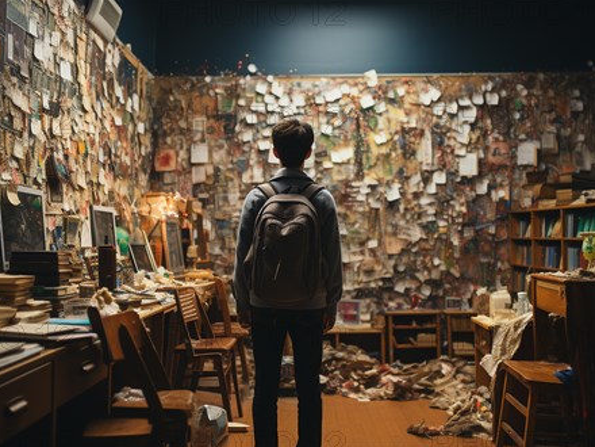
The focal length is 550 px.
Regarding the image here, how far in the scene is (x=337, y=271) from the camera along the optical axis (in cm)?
229

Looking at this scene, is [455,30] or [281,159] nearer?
[281,159]

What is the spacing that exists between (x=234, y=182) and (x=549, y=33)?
3657 millimetres

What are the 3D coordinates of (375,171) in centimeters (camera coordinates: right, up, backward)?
(80, 53, -567)

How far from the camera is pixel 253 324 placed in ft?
7.37

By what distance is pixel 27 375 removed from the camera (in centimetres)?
155

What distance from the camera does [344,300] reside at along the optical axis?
566 cm

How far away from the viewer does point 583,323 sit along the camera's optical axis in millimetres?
2628

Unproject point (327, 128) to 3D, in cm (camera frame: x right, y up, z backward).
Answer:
(31, 98, -568)

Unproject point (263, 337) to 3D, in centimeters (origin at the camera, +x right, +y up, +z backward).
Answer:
(-14, -46, -223)

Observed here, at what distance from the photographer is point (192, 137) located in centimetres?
570

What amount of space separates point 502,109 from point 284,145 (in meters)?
4.07

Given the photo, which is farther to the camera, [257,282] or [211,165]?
[211,165]

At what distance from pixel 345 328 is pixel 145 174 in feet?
8.17

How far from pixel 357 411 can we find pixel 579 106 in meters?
3.88

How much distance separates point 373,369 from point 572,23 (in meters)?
4.15

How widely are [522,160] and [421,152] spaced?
40.4 inches

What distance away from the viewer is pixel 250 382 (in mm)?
4821

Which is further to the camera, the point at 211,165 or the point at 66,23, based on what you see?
the point at 211,165

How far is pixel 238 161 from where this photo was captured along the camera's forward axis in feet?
18.7

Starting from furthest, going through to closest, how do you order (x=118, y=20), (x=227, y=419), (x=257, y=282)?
(x=118, y=20), (x=227, y=419), (x=257, y=282)

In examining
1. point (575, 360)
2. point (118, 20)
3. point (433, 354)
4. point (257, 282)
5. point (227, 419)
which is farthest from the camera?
point (433, 354)

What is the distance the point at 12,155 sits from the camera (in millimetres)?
2873
